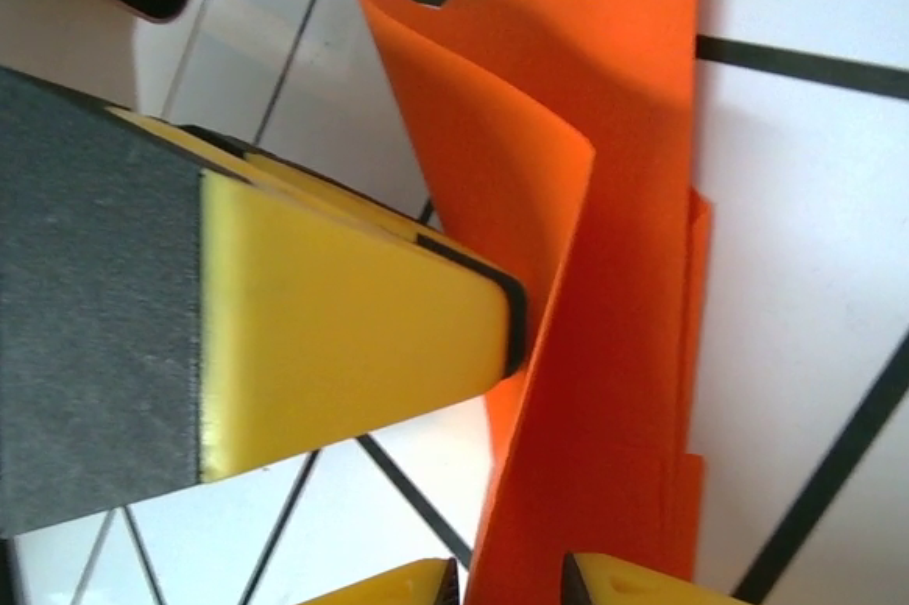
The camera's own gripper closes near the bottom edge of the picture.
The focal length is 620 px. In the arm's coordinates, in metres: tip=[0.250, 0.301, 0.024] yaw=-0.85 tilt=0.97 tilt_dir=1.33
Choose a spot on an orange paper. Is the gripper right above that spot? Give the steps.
Orange paper: pixel (546, 95)
Spot straight below the gripper: (561, 582)
Gap right in the picture ≈ 0.004 m
Gap up in the picture ≈ 0.092 m
Picture right, in the arm's axes = (cos(yaw), sin(yaw)) = (cos(-0.85), sin(-0.85)) = (0.660, -0.751)
Picture up, in the arm's axes = (-sin(yaw), cos(yaw)) = (0.751, 0.660)
Move = gap right * picture right + gap up * picture up = 0.004 * (0.660, -0.751) + 0.092 * (0.751, 0.660) = (0.072, 0.058) m
New position = tip + move = (0.250, 0.301) + (0.072, 0.058) = (0.322, 0.359) m
Distance to move = sqrt(0.072^2 + 0.058^2) = 0.092 m
Lined up (within 0.02 m)? 0.092 >= 0.02, so no
